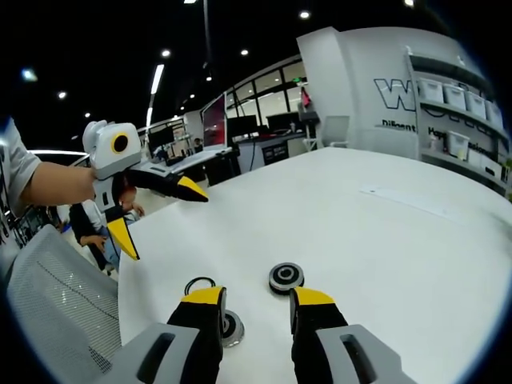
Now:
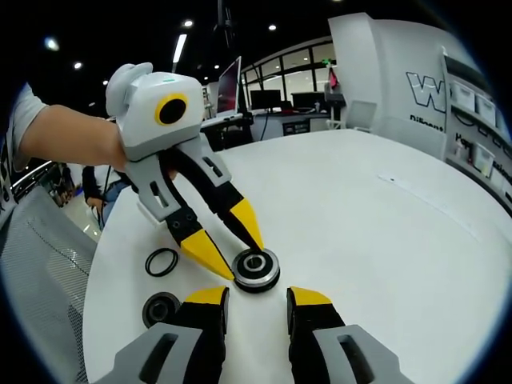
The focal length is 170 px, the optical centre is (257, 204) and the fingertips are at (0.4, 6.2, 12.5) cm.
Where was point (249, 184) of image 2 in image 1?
[244, 212]
